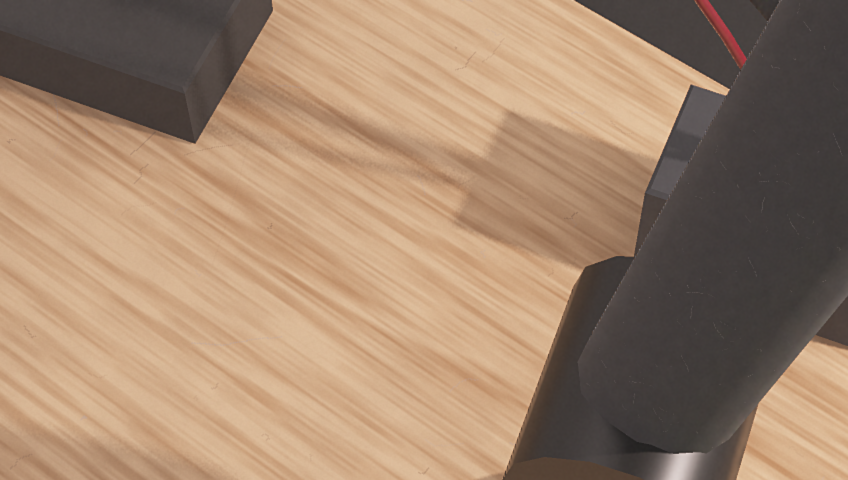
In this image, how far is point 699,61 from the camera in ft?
6.41

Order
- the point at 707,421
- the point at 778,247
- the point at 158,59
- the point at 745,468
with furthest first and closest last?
the point at 158,59
the point at 745,468
the point at 707,421
the point at 778,247

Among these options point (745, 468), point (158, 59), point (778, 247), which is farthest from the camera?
point (158, 59)

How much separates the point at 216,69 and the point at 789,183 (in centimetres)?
50.7

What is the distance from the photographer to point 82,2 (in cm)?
91.7

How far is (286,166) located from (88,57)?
0.11m

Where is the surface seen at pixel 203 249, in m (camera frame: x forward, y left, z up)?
(0.896, 0.110, -0.005)

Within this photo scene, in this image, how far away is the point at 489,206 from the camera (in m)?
0.91

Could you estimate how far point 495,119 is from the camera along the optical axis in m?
0.94

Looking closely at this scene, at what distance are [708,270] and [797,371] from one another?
0.37 meters

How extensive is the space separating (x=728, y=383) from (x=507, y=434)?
29.6 cm

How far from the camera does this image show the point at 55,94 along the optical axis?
943 millimetres

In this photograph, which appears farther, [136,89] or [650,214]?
[136,89]

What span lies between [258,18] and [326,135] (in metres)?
0.08

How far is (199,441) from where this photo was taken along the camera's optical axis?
2.761 ft

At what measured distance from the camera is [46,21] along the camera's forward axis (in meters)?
0.91

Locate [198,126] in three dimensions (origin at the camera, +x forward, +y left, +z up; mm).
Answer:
(922, 115, 58)

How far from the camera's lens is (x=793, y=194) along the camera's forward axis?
46.0cm

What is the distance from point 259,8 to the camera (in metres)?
0.95

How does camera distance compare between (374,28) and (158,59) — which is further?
(374,28)

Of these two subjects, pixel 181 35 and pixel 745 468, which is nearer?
pixel 745 468

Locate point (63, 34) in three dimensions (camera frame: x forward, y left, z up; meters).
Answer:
(0.906, 0.181, 0.103)

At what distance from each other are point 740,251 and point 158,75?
0.46m
